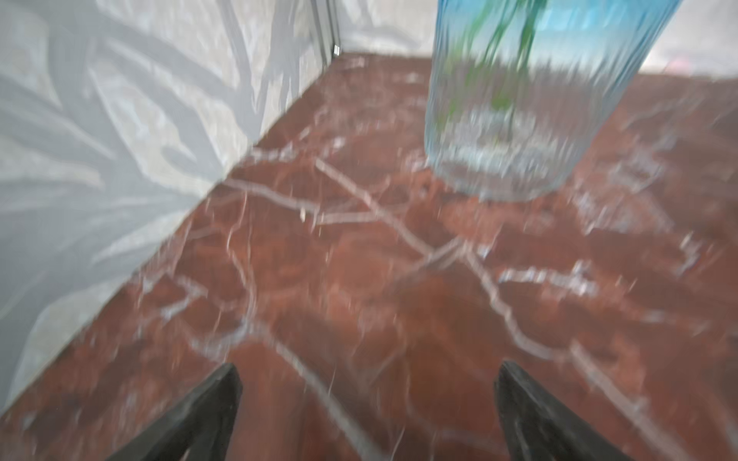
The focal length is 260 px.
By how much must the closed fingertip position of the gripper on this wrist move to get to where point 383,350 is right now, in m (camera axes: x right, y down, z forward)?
(0.009, 0.015, 0.053)

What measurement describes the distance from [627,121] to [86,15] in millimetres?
452

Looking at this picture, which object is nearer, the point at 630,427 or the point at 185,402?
the point at 185,402

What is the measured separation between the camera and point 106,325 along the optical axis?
6.81 inches

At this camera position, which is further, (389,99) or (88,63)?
(389,99)

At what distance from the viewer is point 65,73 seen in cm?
18.0

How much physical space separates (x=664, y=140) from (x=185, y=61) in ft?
1.447

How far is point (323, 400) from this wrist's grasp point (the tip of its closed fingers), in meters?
0.059

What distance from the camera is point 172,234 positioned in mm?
213

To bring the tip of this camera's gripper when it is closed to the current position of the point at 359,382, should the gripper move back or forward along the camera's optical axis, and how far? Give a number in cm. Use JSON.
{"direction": "forward", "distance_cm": 4.5}

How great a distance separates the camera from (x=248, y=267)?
189 millimetres

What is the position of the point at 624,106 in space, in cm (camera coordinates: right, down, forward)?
(25.5, -11.4, 25.6)

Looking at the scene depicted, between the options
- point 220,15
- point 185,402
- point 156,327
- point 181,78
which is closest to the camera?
point 185,402

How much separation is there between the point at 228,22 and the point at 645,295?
1.374 ft

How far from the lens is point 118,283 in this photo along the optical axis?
235 mm

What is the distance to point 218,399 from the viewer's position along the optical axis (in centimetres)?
8.2

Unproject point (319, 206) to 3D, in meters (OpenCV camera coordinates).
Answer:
(-0.040, -0.018, 0.217)

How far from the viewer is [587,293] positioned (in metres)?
0.157

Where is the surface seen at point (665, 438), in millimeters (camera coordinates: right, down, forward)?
(135, 89, 117)

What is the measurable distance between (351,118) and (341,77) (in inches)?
3.92

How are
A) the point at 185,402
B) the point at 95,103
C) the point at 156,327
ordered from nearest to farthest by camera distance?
the point at 185,402 → the point at 156,327 → the point at 95,103

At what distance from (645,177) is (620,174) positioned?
0.054 ft

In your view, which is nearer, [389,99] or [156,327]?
[156,327]

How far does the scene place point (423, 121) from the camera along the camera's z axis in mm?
272

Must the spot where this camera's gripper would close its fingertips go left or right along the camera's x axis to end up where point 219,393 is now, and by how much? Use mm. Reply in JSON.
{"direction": "left", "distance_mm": 48}

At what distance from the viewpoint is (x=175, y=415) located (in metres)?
0.068

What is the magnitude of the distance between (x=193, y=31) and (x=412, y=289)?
0.304 meters
